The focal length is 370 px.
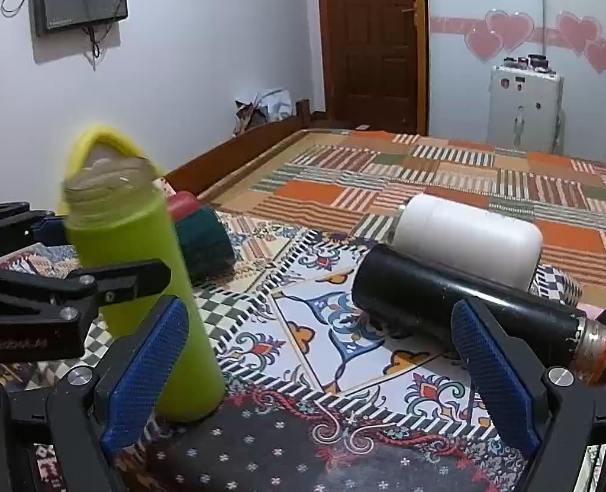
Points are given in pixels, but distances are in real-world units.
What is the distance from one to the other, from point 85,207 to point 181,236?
0.649ft

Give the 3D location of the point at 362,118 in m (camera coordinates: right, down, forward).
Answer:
(0.480, -1.028, 2.815)

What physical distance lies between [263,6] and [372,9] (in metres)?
0.872

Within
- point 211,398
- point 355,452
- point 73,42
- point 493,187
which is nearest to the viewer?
point 355,452

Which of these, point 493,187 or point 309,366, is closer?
point 309,366

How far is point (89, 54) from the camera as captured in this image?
3.543ft

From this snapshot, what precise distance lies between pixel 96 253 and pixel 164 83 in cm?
160.1

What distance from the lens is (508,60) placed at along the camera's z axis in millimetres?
1430

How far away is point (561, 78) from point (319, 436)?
187.0cm

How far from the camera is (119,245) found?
0.531 feet

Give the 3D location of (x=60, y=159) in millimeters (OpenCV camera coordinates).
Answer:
(-900, -291, 1105)

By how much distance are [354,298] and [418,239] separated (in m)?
0.075

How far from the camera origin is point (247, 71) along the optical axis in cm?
200.6

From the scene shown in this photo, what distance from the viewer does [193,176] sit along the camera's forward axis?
96.7 cm

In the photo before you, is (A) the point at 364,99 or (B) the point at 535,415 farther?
(A) the point at 364,99

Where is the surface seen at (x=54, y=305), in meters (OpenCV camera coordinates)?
(-0.092, 0.025, 0.112)

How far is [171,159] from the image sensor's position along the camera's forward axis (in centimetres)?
164.2

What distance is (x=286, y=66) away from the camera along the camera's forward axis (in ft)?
7.843

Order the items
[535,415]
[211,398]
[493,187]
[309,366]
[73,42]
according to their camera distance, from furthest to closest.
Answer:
[73,42] → [493,187] → [309,366] → [211,398] → [535,415]

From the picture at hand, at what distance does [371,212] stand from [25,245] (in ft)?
2.502

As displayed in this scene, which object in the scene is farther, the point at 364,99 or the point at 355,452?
the point at 364,99

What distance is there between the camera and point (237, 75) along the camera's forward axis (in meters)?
1.943

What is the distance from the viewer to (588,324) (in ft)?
0.632
